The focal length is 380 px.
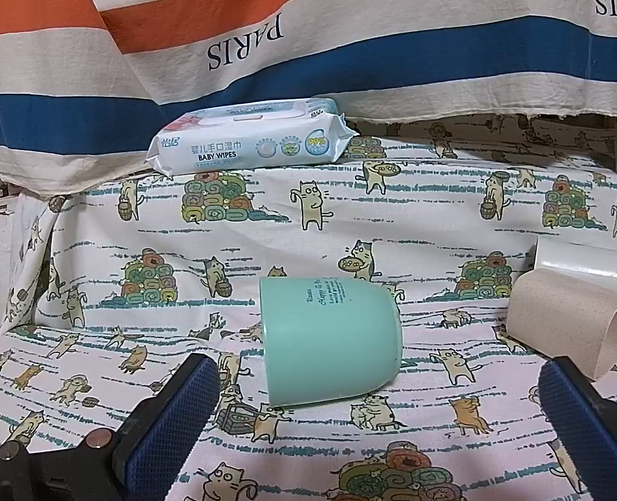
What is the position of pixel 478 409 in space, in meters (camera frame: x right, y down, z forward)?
(0.115, 0.114, 0.231)

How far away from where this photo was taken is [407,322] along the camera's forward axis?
1.182 ft

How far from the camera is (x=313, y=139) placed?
364mm

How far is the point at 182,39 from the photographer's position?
15.46 inches

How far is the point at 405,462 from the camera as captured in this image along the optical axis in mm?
196

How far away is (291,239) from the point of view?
0.40m

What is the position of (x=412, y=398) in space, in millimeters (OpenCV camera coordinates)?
(74, 110, 257)

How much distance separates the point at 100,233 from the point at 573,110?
0.56 metres

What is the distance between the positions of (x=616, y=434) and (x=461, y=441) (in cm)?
17.7

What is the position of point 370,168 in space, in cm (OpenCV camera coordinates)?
(6.2, -8.4, 37.5)

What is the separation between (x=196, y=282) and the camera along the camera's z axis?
16.20 inches

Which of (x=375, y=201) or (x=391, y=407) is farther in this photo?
(x=375, y=201)

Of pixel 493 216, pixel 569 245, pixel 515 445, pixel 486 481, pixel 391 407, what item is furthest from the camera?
pixel 493 216

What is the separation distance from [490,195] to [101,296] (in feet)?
1.52

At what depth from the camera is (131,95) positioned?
1.273 feet

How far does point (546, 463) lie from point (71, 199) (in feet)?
1.64

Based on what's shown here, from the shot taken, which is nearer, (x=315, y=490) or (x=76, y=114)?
(x=315, y=490)

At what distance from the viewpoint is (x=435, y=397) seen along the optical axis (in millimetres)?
255

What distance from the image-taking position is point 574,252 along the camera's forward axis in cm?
32.2

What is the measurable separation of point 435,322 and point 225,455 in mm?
236

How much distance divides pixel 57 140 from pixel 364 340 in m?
0.38

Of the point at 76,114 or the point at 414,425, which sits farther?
the point at 76,114

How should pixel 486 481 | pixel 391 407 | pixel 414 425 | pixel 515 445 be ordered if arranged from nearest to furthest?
pixel 486 481 < pixel 515 445 < pixel 414 425 < pixel 391 407
